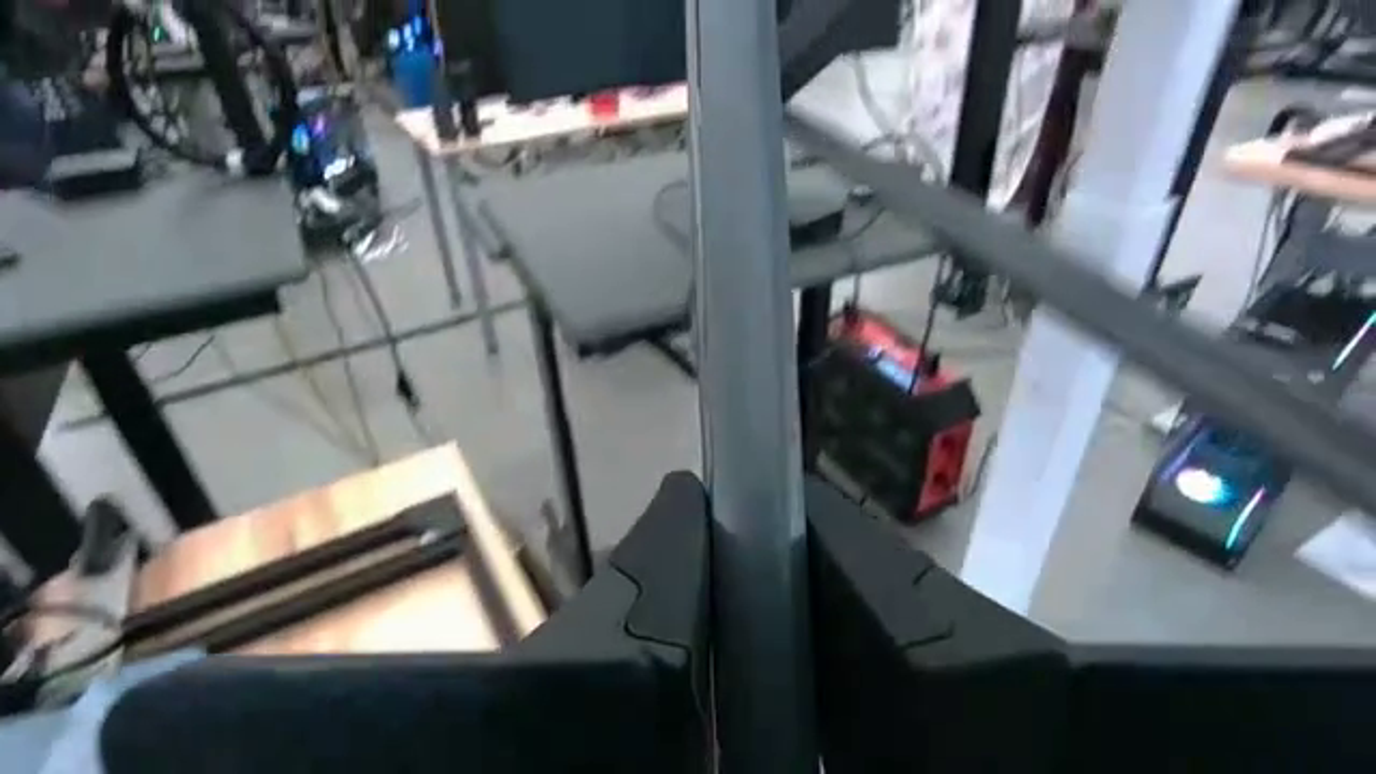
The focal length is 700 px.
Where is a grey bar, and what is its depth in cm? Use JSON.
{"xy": [747, 368], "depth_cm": 8.7}
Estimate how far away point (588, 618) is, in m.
0.062
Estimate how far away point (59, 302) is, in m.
0.795
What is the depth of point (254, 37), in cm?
101.4
